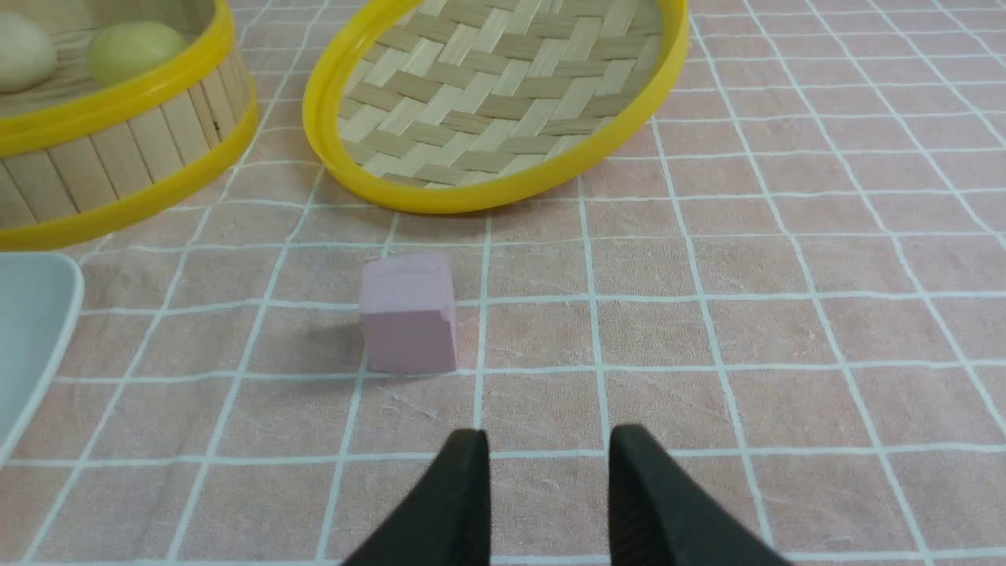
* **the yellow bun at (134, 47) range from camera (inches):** 15.4
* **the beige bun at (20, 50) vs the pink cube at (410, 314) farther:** beige bun
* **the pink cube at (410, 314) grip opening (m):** 0.035
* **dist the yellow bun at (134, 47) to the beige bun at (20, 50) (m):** 0.127
